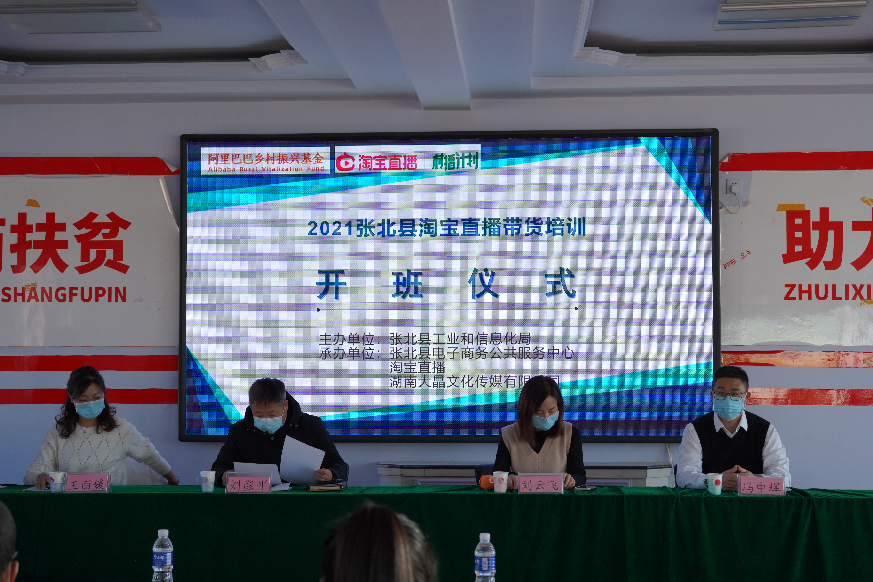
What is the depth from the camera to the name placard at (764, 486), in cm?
636.4
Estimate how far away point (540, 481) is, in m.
6.340
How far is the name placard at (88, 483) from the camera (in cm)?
649.4
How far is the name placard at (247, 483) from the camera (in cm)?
644.7
